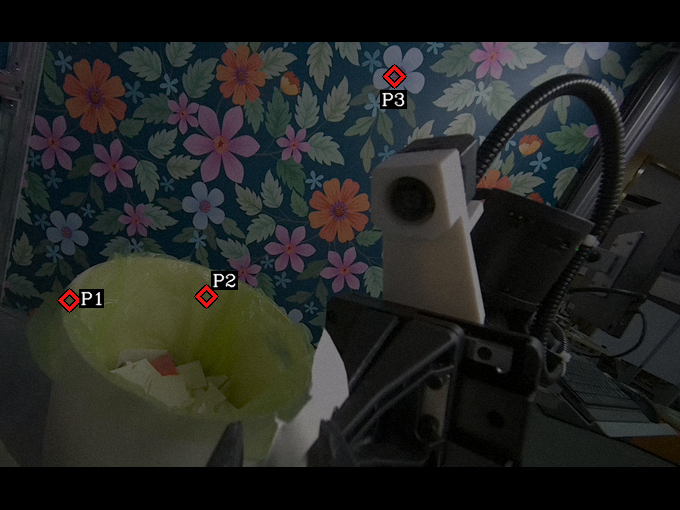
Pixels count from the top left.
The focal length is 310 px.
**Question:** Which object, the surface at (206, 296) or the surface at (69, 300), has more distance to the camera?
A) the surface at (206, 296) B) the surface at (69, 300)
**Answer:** A)

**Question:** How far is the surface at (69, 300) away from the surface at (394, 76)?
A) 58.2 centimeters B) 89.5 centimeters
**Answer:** A)

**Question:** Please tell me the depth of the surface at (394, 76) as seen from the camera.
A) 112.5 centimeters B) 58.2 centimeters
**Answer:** B)

